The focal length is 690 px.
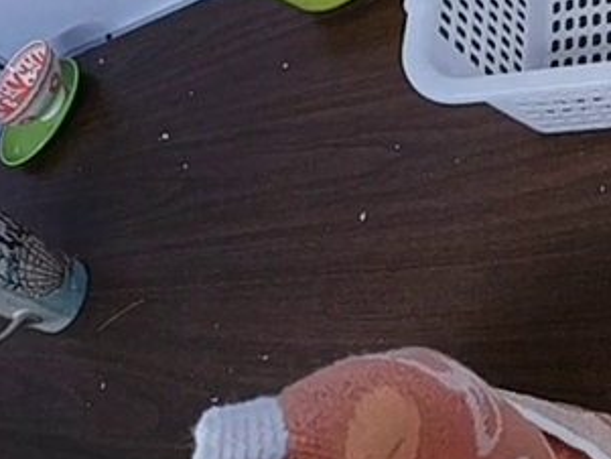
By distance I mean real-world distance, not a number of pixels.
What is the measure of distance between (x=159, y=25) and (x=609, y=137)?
522 mm

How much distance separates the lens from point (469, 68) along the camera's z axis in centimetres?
37.0

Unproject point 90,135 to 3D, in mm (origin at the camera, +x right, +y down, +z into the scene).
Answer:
(-232, -101, 714)

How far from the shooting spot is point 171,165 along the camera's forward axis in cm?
60.5

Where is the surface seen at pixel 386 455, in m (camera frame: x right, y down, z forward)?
(0.015, 0.040, 0.118)

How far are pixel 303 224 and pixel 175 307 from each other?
123mm

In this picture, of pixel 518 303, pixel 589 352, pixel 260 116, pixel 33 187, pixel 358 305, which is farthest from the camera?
pixel 33 187

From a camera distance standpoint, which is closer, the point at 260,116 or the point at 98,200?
the point at 260,116

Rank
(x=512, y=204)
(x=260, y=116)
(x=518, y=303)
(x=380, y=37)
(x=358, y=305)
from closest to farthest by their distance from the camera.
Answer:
(x=518, y=303) → (x=512, y=204) → (x=358, y=305) → (x=380, y=37) → (x=260, y=116)

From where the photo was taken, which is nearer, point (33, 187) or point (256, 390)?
point (256, 390)

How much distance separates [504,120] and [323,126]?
0.145 m

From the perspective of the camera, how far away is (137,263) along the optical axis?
574mm

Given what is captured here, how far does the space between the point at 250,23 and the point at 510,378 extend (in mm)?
416

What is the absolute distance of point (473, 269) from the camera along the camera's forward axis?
394 millimetres

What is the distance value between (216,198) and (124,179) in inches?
5.33

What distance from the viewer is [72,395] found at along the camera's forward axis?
0.549 metres

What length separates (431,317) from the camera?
0.397 meters

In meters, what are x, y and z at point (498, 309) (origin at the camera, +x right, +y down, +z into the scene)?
(0.108, 0.046, 0.374)

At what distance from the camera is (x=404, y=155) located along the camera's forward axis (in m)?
0.458

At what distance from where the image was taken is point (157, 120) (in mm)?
646

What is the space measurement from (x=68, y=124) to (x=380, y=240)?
1.521 feet

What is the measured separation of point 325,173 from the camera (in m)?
0.494

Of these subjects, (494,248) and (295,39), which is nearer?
(494,248)
